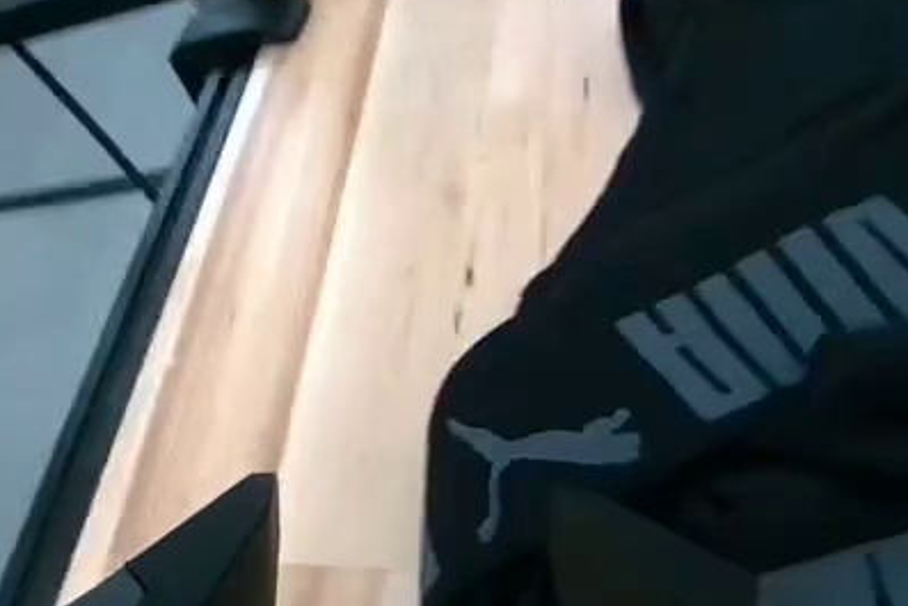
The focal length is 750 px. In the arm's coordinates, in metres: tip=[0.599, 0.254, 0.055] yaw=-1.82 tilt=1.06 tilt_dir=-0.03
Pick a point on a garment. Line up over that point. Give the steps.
Garment: at (803, 312)
Spot straight below the gripper: (469, 587)
Gap right in the image ≈ 0.063 m
Gap up in the image ≈ 0.032 m
Image right, in the arm's axes = (cos(yaw), sin(yaw)) = (cos(-1.82), sin(-1.82)) = (-0.247, -0.969)
Image up, in the arm's axes = (-sin(yaw), cos(yaw)) = (0.969, -0.247)
Move = gap right * image right + gap up * image up = 0.063 * (-0.247, -0.969) + 0.032 * (0.969, -0.247) = (0.015, -0.069) m
Goal = tip + move = (0.599, 0.254) + (0.015, -0.069) = (0.614, 0.185) m
Distance to move = sqrt(0.015^2 + (-0.069)^2) = 0.071 m
Lined up already (within 0.02 m)? 0.071 >= 0.02, so no
